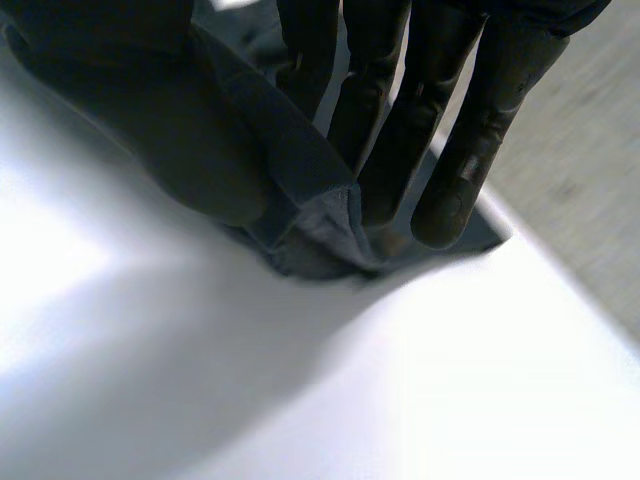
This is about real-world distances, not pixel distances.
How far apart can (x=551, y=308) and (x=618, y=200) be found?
0.19 m

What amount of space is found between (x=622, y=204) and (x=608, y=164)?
5.4 cm

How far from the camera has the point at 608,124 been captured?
0.49m

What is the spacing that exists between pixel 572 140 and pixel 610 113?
4.9 cm

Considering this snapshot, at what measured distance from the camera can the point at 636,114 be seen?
1.564 feet

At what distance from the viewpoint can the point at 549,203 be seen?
551mm

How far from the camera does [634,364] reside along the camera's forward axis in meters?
0.48

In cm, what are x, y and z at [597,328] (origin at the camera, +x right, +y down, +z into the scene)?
(35.0, 11.4, 48.6)

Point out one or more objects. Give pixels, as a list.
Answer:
- cloth (320,225)

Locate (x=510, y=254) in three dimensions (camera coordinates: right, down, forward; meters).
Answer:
(0.234, 0.021, 0.474)

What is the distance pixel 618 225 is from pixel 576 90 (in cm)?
18.4

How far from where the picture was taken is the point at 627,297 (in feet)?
1.68

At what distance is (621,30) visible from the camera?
47.4cm

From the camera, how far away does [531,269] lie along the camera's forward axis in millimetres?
482

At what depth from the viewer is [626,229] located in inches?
19.72
